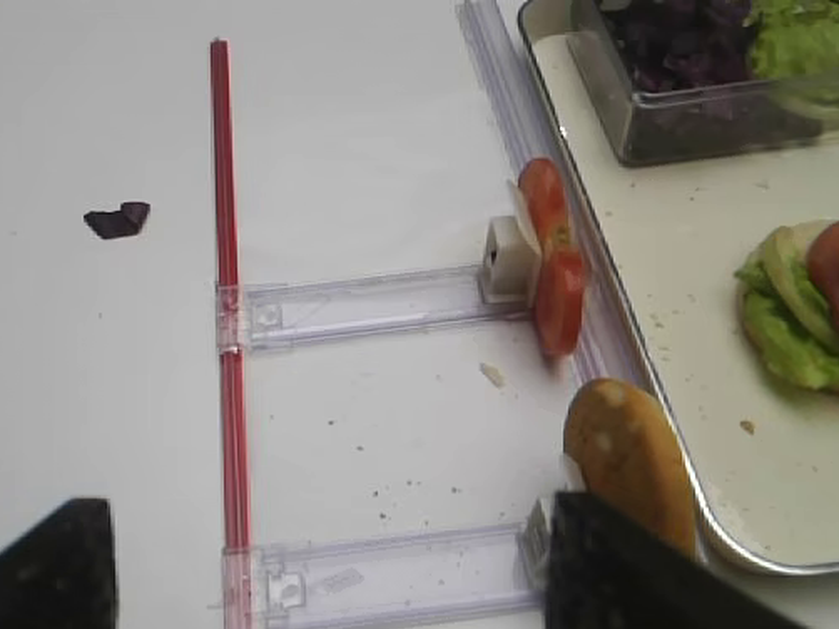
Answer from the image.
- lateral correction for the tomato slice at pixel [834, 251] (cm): 22.7 right
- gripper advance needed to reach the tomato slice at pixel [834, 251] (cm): 25.4
